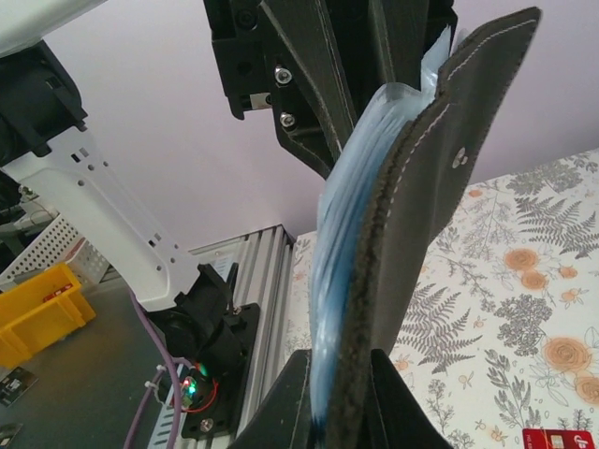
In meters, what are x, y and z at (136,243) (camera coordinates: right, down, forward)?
(-0.160, 0.019, 0.413)

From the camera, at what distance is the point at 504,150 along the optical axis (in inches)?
26.27

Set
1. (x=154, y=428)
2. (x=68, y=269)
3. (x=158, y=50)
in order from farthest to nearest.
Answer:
(x=68, y=269) > (x=158, y=50) > (x=154, y=428)

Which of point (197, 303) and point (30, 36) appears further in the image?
point (197, 303)

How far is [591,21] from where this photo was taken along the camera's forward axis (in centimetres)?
54.8

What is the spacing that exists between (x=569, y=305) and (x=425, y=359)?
17.0 centimetres

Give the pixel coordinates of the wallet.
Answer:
[424,187]

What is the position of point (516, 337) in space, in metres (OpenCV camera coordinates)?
(0.235, 0.122, 0.413)

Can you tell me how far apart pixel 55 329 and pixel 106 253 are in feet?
1.402

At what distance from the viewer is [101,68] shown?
0.654 meters

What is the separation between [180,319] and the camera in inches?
17.67

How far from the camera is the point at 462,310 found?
1.539 feet

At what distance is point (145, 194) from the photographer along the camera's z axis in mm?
779

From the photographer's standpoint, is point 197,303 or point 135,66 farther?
point 135,66

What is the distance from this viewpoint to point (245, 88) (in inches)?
7.06

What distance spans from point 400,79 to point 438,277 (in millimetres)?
448

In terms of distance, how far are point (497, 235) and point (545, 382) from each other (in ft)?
0.763

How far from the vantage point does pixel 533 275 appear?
46.6cm
